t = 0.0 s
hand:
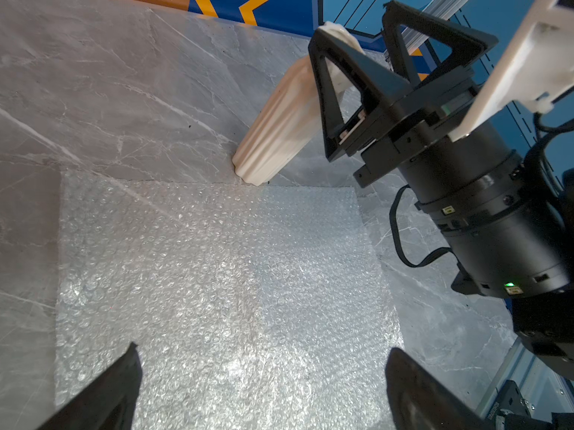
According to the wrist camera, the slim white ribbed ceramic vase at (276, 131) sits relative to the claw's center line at 0.05 m up.
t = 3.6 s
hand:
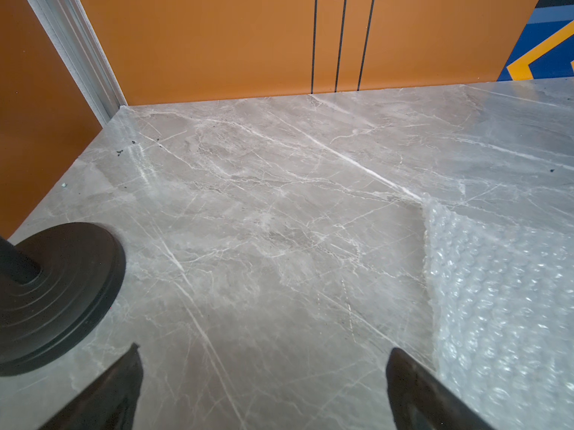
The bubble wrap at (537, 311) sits 0.18 m from the gripper's fingertips.
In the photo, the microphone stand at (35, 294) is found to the left of the gripper.
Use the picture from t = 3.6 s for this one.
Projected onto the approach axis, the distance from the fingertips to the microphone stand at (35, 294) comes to 0.07 m.
